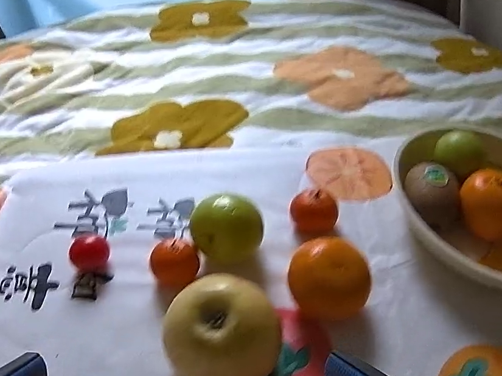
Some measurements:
To make the cherry tomato at (89, 253)'s bounding box enclose the green fruit at (224, 223) as well, do you extend it on the left or right side?
Answer: Right.
To bring the cherry tomato at (89, 253) horizontally closer to the orange at (330, 281), is moving it leftward in the image the wrong way?
Answer: Yes.
Of the two ends of the x-interval covering the orange at (330, 281) and the green fruit at (224, 223), which, right or left, is set by the orange at (330, 281)?
Answer: Right.
